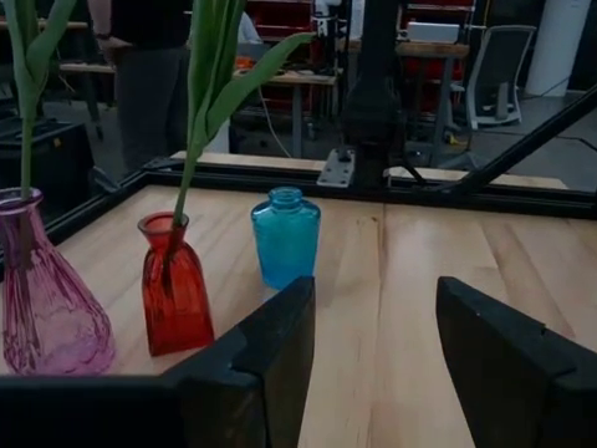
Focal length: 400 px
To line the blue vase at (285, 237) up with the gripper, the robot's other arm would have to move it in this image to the right.
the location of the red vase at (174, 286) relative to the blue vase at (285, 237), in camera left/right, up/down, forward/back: 3 inches left, 1 inch down and 3 inches back
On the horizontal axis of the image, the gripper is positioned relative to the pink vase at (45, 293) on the right.
